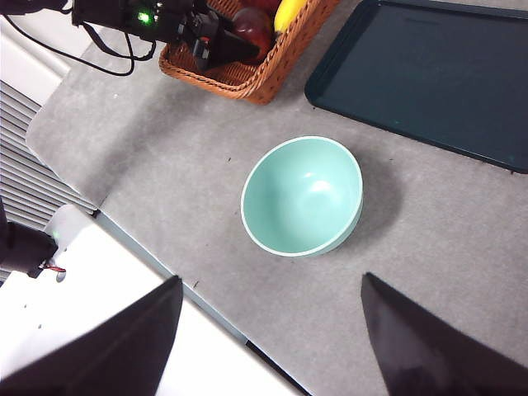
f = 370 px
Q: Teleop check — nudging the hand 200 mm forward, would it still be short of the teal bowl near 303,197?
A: yes
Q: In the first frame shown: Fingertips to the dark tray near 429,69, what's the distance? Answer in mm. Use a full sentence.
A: Distance from the claw tips to the dark tray near 429,69 is estimated at 355 mm.
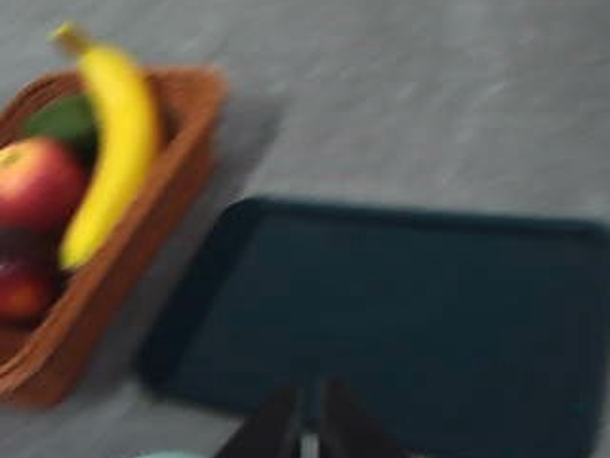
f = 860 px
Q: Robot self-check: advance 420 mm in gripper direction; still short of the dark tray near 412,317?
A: no
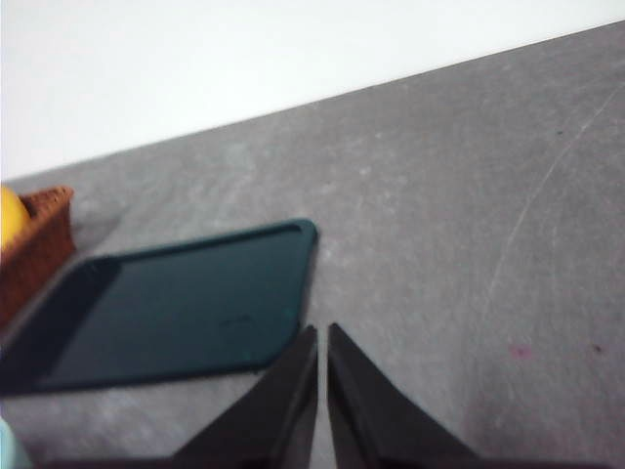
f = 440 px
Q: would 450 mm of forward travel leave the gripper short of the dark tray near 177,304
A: no
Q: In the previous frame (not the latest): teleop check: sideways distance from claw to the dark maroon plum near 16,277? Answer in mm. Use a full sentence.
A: To line the gripper up with the dark maroon plum near 16,277, it needs to move 178 mm left.
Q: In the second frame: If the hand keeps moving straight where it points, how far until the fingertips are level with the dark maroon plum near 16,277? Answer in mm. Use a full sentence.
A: Only counting the approach direction, the dark maroon plum near 16,277 is forward of the fingertip plane by 375 mm.
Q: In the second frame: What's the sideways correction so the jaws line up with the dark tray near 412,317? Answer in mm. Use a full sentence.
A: Taken left-right from the claw, the dark tray near 412,317 is located 61 mm right.
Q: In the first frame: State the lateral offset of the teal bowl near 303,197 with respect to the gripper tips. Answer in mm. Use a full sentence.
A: The lateral move that lines the hand up with the teal bowl near 303,197 is 34 mm right.
